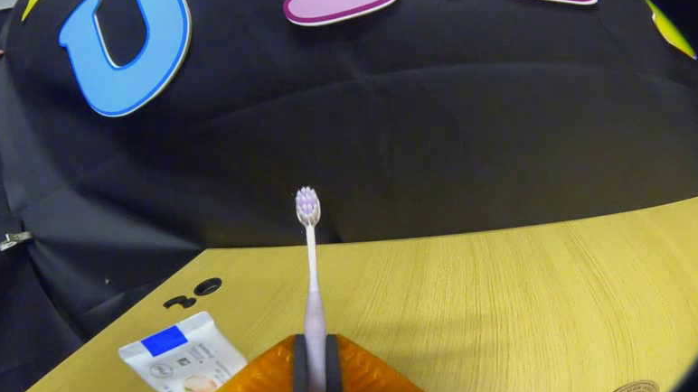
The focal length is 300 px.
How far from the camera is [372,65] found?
0.28 metres

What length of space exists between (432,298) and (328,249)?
0.22 meters

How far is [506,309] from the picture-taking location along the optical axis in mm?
245

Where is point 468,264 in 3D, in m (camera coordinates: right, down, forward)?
(0.155, 0.094, 0.337)

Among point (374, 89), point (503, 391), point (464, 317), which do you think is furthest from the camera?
point (374, 89)

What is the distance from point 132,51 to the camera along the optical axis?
27.6 cm

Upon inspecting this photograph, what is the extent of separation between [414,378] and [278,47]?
1.292 feet

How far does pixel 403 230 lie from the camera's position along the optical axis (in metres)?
0.42

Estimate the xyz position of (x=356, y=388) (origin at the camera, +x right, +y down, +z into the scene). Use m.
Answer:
(0.006, 0.079, 0.085)

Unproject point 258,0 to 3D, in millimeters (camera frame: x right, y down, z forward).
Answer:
(-86, -248, 239)

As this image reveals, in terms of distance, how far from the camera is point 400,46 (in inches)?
10.21

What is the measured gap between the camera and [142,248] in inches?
21.16

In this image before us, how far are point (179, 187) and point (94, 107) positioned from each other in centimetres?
23.8

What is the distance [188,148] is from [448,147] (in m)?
0.36

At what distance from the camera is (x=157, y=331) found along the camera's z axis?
1.028 ft

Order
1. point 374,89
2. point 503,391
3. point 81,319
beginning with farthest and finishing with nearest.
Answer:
1. point 81,319
2. point 374,89
3. point 503,391

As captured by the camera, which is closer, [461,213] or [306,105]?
[306,105]

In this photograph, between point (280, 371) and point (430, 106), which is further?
point (430, 106)

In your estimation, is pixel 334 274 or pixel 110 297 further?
pixel 110 297

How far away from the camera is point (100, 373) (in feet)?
0.69

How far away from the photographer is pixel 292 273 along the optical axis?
421 millimetres

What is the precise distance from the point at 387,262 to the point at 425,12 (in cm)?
35.4

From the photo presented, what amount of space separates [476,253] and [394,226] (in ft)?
0.42
